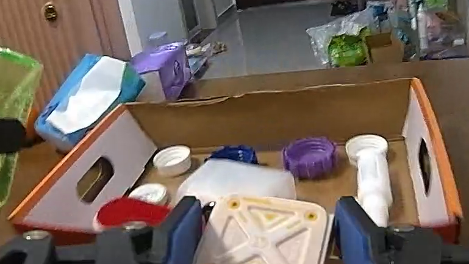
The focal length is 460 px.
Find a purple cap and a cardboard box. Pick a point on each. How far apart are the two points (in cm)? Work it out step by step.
Purple cap: at (309, 159), depth ≈ 43.3 cm
Cardboard box: at (113, 159), depth ≈ 45.4 cm
Gap across the image ≈ 20.2 cm
Depth gap = 45.4 - 43.3 = 2.1 cm
Straight-line distance = √(gap across the image² + depth gap²) = √(20.2² + 2.1²) = 20.3 cm
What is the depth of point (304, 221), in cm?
12.7
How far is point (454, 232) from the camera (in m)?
0.24
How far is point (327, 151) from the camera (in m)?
0.43
